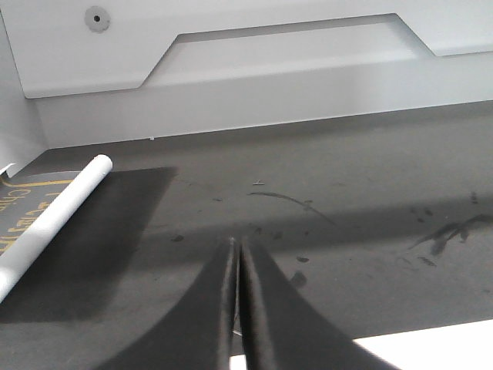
In the left-right direction, how far is the white tube at 16,260 from the fingers (inches)? -> Left 9.3 inches
How far away along the pointing direction is the white tube at 16,260 from the gripper fingertips (inches)? -> 10.1 inches
